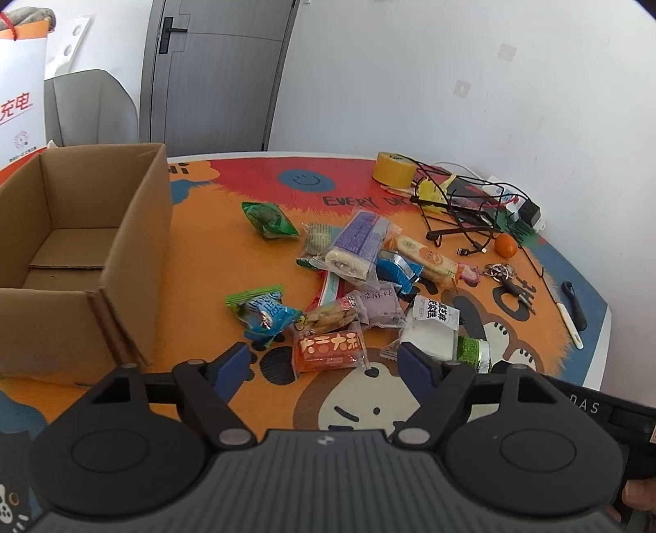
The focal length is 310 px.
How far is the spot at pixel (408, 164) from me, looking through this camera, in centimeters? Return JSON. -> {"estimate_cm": 52.8}
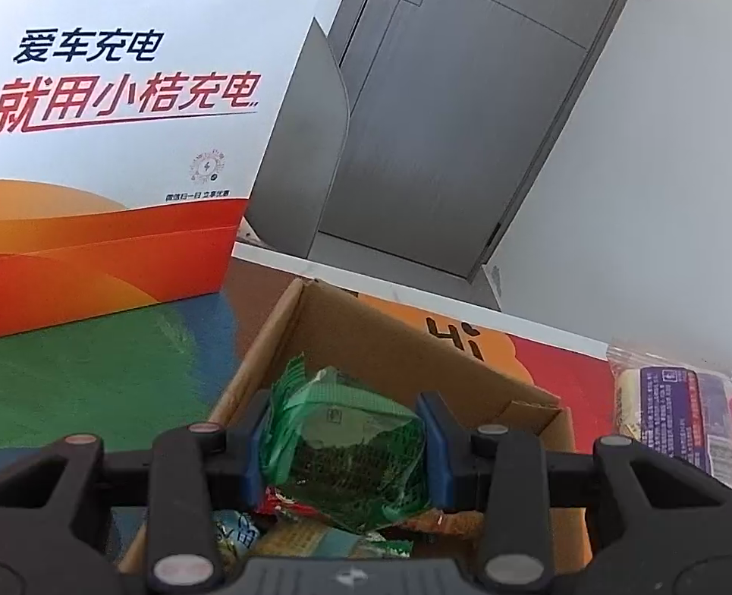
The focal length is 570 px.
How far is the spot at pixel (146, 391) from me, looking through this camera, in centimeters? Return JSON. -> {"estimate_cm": 30.5}
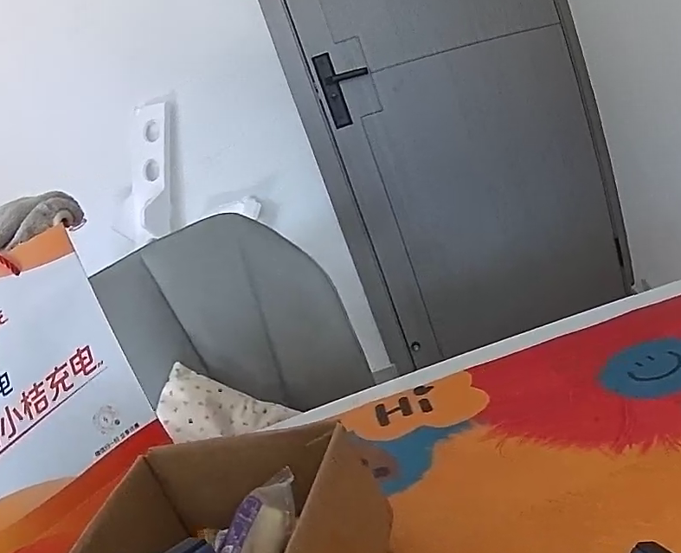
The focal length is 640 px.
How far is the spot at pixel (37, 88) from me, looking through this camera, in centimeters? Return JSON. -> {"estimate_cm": 183.8}
